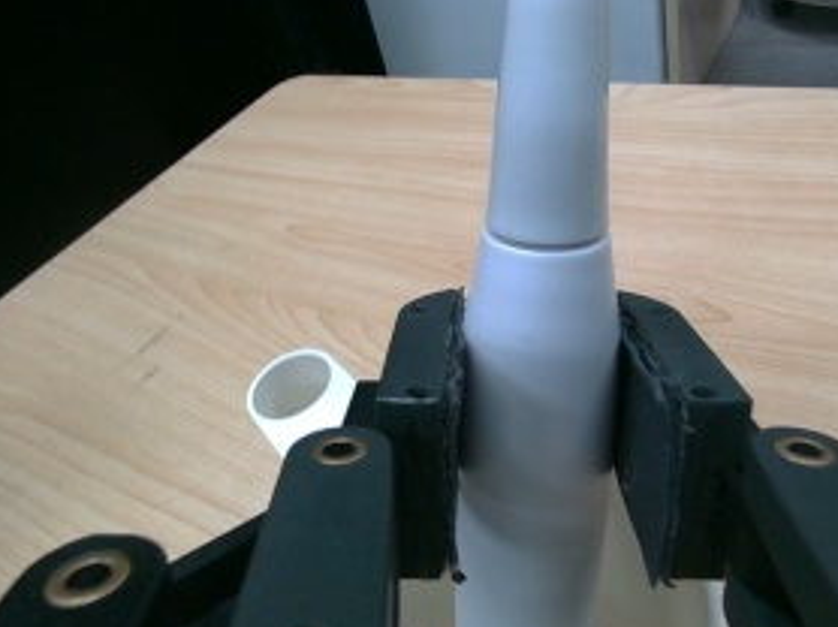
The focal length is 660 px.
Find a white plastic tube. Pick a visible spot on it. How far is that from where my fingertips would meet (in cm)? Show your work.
Where the fingertips would meet: at (529, 342), depth: about 11.2 cm
White plastic tube: at (538, 327), depth: about 8.5 cm
Ahead = object depth - fingertip depth = 8.5 - 11.2 = -2.7 cm
Right of the fingertips: about -0.1 cm
Down from the fingertips: about -0.4 cm
Straight-line distance = sqrt(ahead^2 + right^2 + down^2) = sqrt((-2.7)^2 + (-0.1)^2 + (-0.4)^2) = 2.7 cm
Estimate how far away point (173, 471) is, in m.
0.27
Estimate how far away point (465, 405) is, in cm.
9.3
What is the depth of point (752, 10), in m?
1.68
